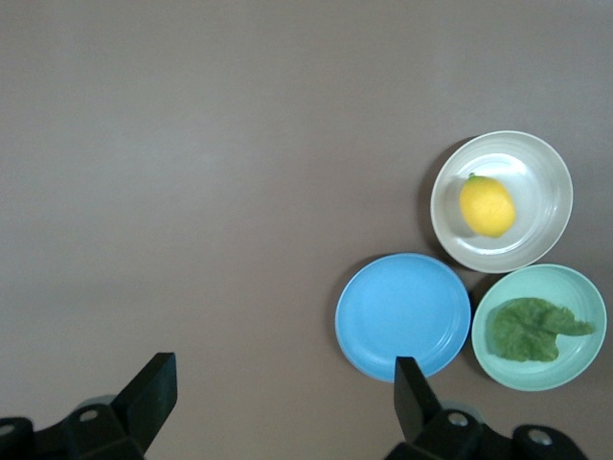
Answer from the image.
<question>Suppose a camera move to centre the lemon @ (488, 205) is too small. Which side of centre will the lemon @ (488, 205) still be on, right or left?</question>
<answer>right</answer>
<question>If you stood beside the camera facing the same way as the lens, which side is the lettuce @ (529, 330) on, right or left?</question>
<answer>right</answer>
